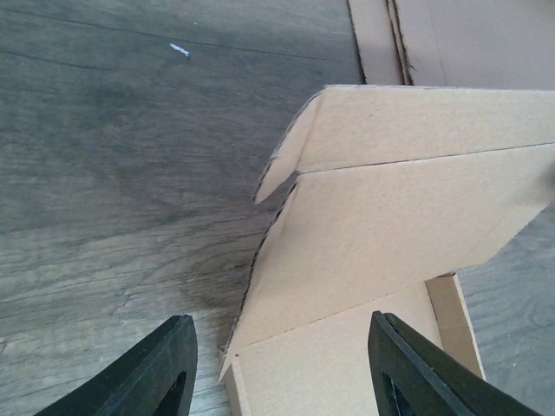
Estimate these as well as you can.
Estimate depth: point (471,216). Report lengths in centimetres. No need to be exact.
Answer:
20 centimetres.
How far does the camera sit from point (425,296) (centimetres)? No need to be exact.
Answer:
It's about 31 centimetres away.
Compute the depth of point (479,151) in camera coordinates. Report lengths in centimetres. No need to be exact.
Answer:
I'd estimate 15 centimetres.
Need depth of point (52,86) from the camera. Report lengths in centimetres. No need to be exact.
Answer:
21 centimetres, roughly.
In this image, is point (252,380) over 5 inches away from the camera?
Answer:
yes
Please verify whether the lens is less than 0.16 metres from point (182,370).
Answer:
yes
